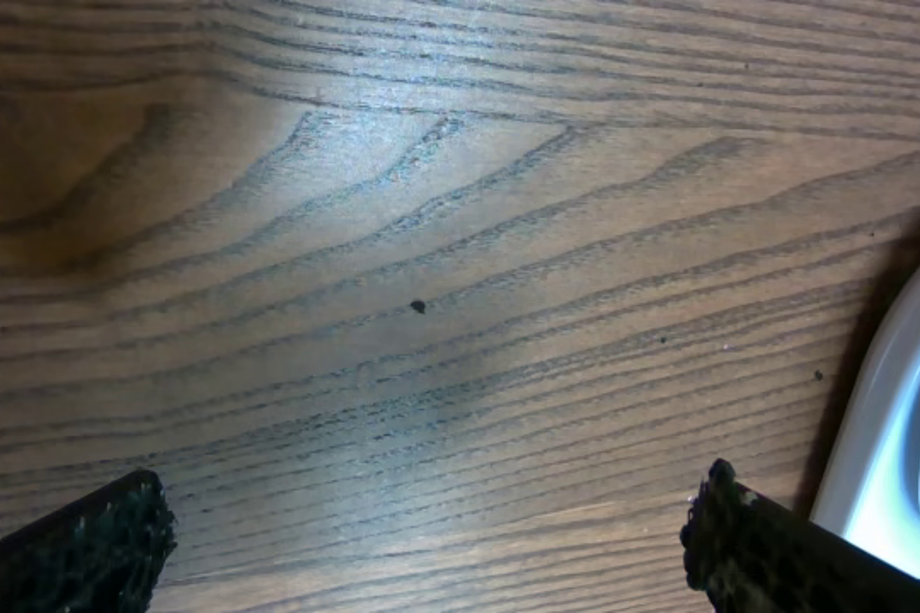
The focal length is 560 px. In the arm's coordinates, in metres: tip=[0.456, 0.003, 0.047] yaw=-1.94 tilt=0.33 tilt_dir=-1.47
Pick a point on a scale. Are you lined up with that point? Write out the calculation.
Scale: at (902, 486)
Going straight down, the gripper lands at: (376, 375)
Offset right in the image ≈ 0.189 m
Offset up in the image ≈ -0.059 m
Image right, in the arm's axes = (cos(yaw), sin(yaw)) = (cos(-1.94), sin(-1.94)) = (-0.361, -0.933)
Image up, in the arm's axes = (-sin(yaw), cos(yaw)) = (0.933, -0.361)
Move = offset right · image right + offset up · image up = 0.189 · (-0.361, -0.933) + (-0.059) · (0.933, -0.361) = (-0.123, -0.155) m
New position = tip + move = (0.456, 0.003) + (-0.123, -0.155) = (0.333, -0.152) m
Length of the move = √((-0.123)² + (-0.155)²) = 0.198 m
Lined up (within 0.02 m)? 0.198 ≥ 0.02, so no
